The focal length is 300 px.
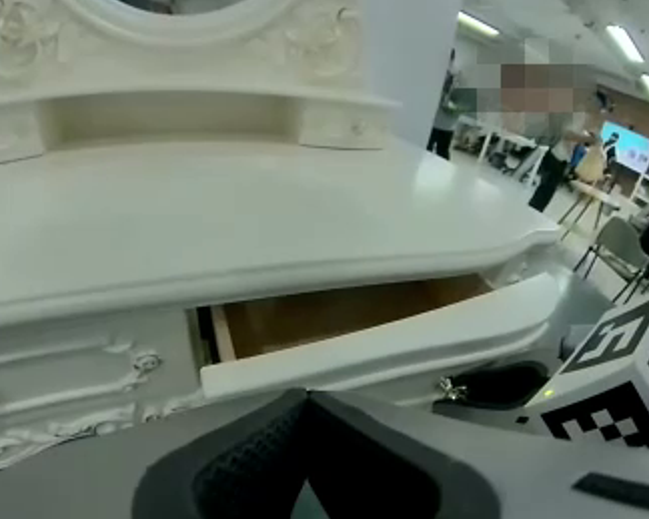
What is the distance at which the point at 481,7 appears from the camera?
3.428 metres

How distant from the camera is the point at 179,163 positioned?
336 millimetres

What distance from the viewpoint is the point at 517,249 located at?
313mm

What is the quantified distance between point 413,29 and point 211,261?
67.9cm

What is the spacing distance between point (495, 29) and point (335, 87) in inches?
216.00

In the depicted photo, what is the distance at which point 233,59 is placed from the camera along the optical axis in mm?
421

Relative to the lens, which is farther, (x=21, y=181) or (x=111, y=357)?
(x=21, y=181)

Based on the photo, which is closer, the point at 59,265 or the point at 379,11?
the point at 59,265

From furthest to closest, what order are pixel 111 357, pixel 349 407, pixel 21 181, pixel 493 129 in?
pixel 493 129, pixel 21 181, pixel 111 357, pixel 349 407

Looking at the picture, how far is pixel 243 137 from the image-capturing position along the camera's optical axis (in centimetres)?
46.8

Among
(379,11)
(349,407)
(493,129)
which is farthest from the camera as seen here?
(493,129)

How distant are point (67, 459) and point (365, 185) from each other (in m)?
0.361

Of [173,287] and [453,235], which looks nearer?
[173,287]

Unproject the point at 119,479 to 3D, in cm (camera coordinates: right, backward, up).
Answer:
(-4.4, -5.1, -5.0)

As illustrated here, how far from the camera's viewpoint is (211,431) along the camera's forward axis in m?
0.075

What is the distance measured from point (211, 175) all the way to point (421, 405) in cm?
32.2

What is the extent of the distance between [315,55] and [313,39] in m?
0.029

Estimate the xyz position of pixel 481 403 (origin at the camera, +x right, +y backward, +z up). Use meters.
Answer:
(0.118, -0.206, -0.109)

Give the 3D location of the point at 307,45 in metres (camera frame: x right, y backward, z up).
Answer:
(-0.024, -0.456, 0.374)

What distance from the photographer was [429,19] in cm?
55.9

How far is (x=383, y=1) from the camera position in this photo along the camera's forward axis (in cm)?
48.0

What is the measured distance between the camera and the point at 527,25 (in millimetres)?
3423

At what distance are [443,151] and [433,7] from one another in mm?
3129
